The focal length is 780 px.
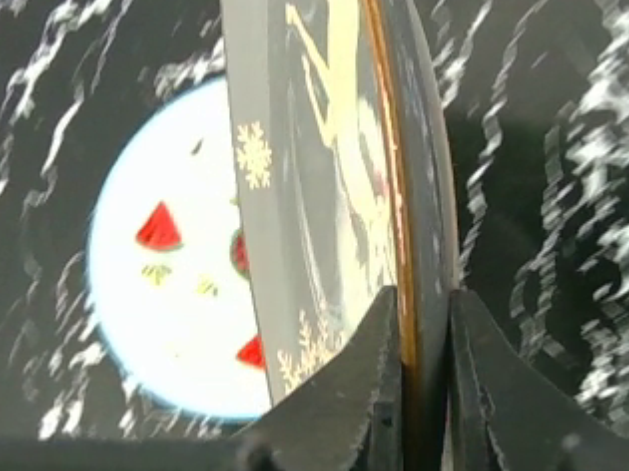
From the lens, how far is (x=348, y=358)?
0.349ft

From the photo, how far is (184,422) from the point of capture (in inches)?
19.02

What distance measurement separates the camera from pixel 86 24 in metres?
0.567

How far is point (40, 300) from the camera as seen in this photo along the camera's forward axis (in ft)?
1.759

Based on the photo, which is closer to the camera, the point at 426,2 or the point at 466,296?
the point at 466,296

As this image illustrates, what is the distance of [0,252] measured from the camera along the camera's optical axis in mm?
555

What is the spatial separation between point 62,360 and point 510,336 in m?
0.282

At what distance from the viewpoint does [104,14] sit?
1.847ft

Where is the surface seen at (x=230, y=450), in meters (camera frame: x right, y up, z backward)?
(-0.004, -0.010, -0.039)

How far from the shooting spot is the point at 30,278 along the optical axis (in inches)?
21.34

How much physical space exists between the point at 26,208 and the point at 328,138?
404mm

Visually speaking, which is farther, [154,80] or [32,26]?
[32,26]

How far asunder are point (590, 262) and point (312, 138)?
25.7 cm

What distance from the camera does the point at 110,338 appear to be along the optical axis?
491 mm

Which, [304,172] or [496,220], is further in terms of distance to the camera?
[496,220]

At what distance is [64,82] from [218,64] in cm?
11.6

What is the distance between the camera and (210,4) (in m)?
0.534

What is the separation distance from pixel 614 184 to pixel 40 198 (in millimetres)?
371

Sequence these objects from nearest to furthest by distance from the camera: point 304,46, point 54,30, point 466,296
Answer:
point 466,296, point 304,46, point 54,30

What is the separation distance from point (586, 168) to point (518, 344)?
0.347 feet

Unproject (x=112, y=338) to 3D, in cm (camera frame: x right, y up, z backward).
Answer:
(-11.8, -6.1, -49.0)

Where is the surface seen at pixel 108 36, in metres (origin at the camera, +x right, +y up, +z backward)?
(-0.139, 0.137, -0.558)

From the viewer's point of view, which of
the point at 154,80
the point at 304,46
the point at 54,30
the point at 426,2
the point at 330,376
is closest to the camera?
the point at 330,376
